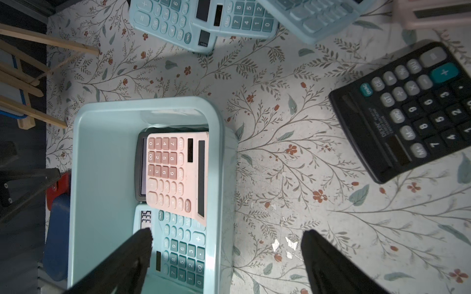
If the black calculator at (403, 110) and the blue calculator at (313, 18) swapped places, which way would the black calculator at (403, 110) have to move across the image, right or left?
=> Left
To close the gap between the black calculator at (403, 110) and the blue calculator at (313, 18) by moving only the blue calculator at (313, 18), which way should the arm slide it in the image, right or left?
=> Right
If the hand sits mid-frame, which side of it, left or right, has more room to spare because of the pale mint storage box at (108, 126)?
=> Right
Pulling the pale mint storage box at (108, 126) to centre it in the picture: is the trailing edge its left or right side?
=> Left
